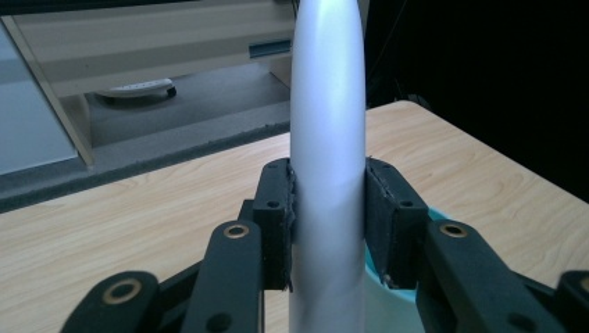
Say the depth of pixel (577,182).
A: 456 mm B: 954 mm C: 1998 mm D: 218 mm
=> B
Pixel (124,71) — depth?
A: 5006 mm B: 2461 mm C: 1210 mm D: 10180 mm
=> C
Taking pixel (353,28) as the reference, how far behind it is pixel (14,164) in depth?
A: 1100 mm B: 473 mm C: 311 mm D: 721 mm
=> A
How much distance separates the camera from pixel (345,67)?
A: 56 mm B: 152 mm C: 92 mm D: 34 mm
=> C
